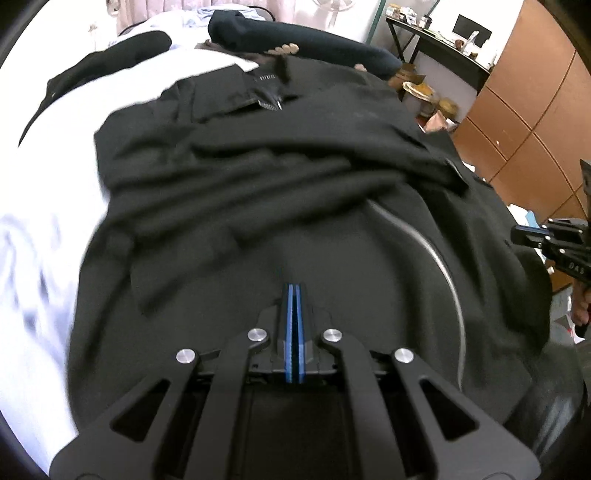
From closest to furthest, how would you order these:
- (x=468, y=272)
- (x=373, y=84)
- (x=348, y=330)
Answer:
(x=348, y=330) < (x=468, y=272) < (x=373, y=84)

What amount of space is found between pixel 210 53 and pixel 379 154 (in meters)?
0.461

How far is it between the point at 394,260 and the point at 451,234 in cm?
7.3

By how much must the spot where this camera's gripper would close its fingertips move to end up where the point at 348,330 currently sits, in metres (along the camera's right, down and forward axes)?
(0.031, 0.019, -0.007)

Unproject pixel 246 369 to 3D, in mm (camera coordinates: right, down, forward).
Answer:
(-15, 42, 63)

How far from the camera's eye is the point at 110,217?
123mm

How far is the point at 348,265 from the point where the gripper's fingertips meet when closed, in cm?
4.7

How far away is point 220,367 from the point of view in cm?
6.2

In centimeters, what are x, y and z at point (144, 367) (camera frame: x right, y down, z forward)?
(-8.0, 6.8, 8.7)

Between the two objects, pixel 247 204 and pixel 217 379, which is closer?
pixel 217 379

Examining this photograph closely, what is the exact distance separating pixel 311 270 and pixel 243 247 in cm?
4.7

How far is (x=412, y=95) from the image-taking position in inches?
51.32

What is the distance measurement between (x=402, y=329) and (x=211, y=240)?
0.137 metres

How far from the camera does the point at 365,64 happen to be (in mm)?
397

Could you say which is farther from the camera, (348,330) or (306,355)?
(348,330)

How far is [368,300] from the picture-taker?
0.138 m

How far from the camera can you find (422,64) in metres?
1.382

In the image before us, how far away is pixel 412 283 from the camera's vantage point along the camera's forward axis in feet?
0.466

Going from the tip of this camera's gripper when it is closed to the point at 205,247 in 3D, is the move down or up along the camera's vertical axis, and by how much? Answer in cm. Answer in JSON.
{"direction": "up", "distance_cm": 2.9}

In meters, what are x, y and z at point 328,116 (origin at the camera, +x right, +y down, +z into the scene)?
(0.037, -0.131, 0.218)

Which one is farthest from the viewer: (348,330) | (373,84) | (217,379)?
(373,84)

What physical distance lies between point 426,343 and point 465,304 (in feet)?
0.195

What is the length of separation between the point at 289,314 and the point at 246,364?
1.32 inches

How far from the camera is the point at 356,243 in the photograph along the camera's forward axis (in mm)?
168

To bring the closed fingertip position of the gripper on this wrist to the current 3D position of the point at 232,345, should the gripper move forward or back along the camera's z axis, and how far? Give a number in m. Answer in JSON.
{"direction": "back", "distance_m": 0.057}

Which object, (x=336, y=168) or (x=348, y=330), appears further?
(x=336, y=168)

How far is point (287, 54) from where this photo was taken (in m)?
0.363
